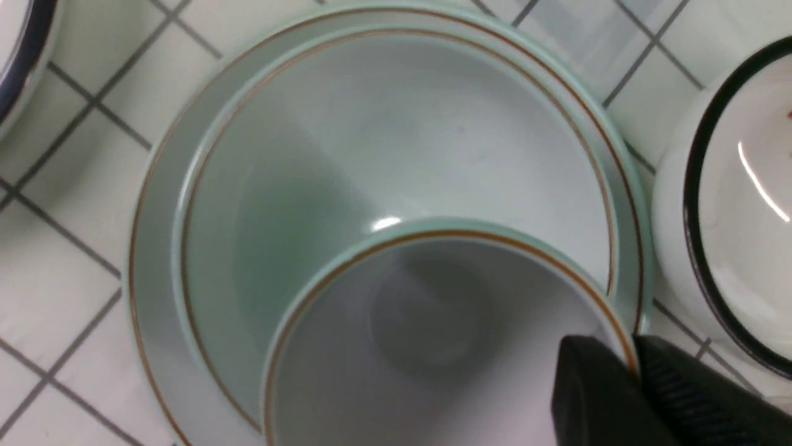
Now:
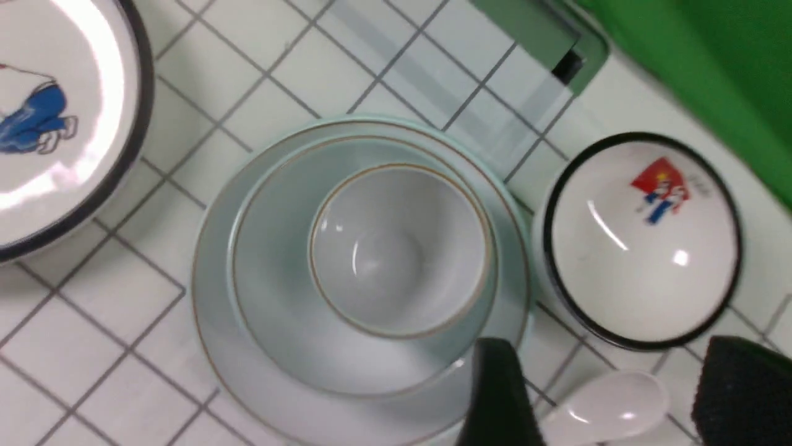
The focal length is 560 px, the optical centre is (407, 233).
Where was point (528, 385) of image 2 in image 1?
hidden
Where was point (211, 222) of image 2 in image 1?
[160, 176]
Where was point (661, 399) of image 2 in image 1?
out of view
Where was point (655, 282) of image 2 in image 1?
out of view
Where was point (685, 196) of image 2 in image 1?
out of view
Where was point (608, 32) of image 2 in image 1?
out of view
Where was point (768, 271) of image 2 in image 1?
out of view
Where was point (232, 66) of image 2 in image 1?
out of view
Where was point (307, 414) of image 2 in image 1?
out of view
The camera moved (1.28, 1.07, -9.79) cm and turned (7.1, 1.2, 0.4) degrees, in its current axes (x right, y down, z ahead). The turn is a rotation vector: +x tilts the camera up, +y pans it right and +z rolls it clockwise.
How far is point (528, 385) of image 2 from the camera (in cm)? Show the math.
Same point in image 1: hidden, so can't triangulate
Depth by eye ≈ 31.4 cm
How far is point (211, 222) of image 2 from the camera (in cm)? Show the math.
Same point in image 1: (160, 176)
Lens distortion: small
With the camera's turn undone = (160, 176) rotated by (-7.1, -1.2, -0.4) degrees = (147, 247)
Disparity in x = 147 - 211 = -64 px
Pixels from centre = 147 - 407 = -260 px
Depth = (focal length · move right - pixels from centre · move ahead) / disparity = (560 · 1.28 - (-260) · (-9.79)) / (-64) = (716.8 - 2545.4) / (-64) = -1828.6 / (-64) = 28.6 cm
